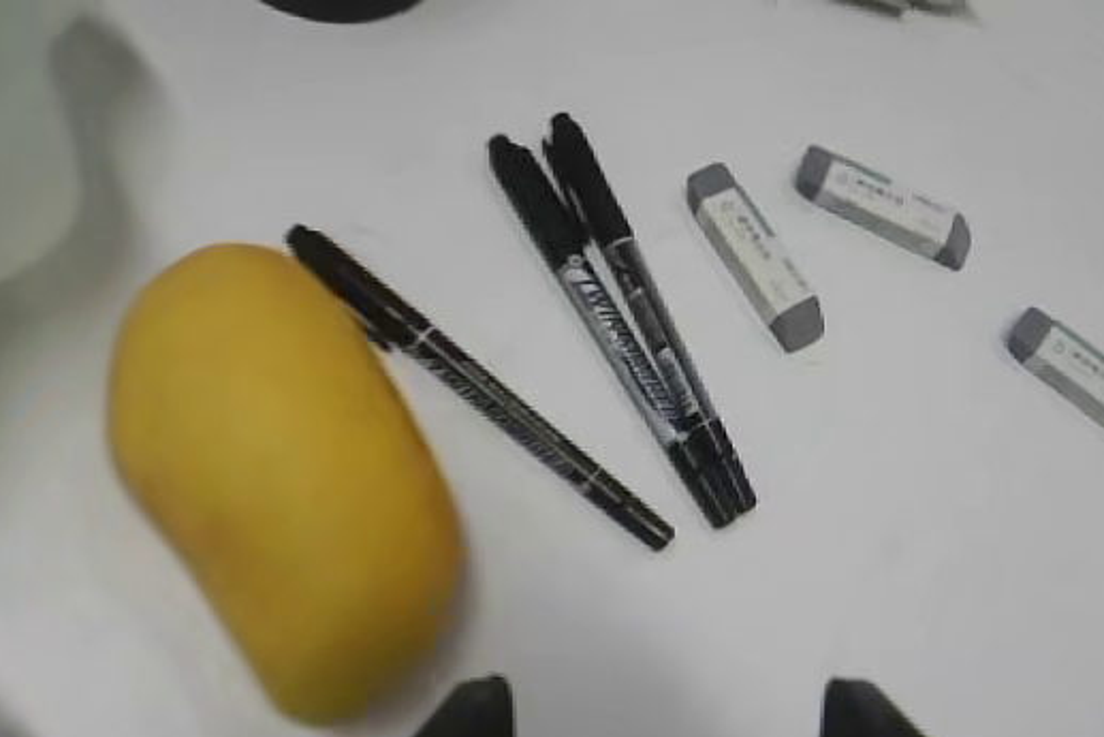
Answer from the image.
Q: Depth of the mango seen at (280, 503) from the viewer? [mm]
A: 226
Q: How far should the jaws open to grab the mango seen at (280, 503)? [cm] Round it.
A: 6
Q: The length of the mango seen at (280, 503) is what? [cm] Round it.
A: 11
